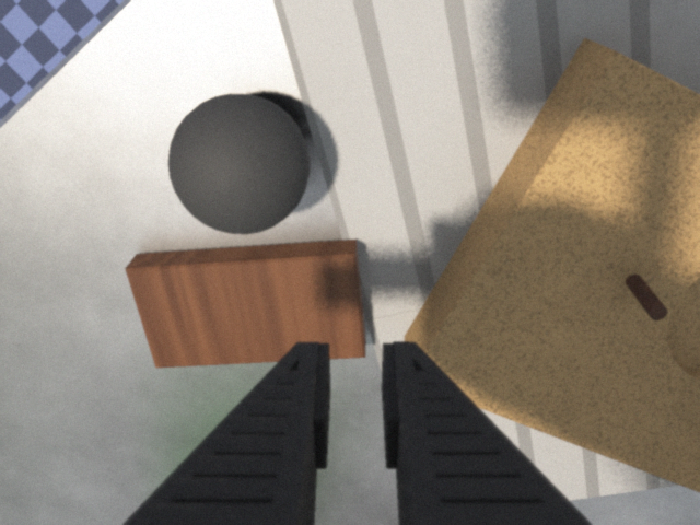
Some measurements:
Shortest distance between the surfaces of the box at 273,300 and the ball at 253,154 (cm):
1.6
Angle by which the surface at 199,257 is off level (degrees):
90
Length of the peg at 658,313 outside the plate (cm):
1.8
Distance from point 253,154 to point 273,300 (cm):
6.3
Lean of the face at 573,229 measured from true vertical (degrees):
90
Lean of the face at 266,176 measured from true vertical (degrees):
55
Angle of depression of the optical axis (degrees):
62
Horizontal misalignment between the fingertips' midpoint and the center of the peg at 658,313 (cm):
8.3
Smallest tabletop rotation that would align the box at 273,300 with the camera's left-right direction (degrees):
5
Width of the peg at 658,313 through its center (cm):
0.5
